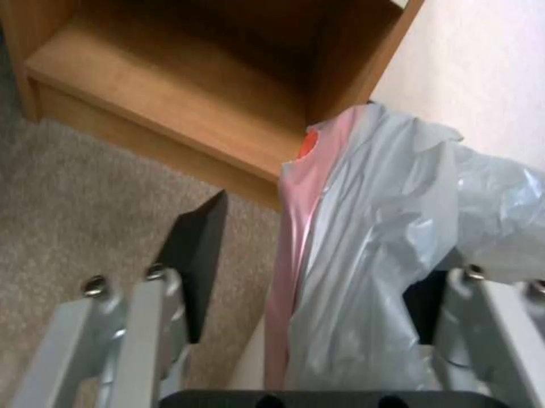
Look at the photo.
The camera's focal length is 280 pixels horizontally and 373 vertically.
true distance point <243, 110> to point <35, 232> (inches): 11
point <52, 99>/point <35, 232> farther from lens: point <52, 99>
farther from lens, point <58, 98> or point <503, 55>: point <503, 55>
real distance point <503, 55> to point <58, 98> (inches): 31
